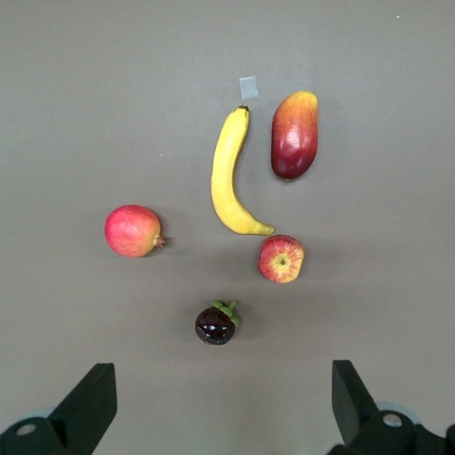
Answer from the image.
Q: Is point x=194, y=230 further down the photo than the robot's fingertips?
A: no
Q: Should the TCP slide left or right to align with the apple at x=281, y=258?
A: right
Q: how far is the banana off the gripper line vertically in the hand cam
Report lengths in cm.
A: 6.0 up
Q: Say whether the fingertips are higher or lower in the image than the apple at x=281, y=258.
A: lower
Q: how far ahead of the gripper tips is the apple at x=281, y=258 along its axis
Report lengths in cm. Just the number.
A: 34.7
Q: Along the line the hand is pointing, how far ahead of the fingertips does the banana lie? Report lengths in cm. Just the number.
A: 37.2
